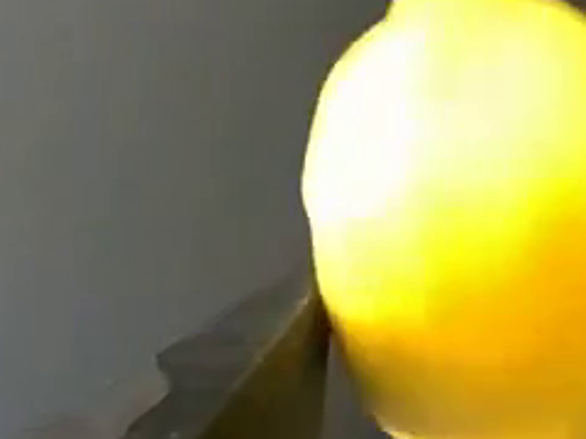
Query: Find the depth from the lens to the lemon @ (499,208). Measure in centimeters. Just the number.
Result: 7.3
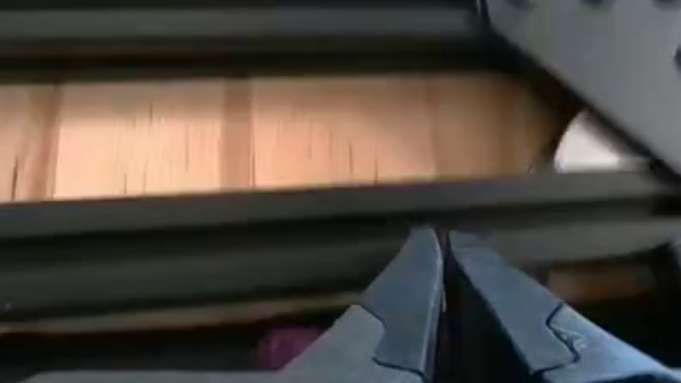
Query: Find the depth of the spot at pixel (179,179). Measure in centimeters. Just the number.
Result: 13.2
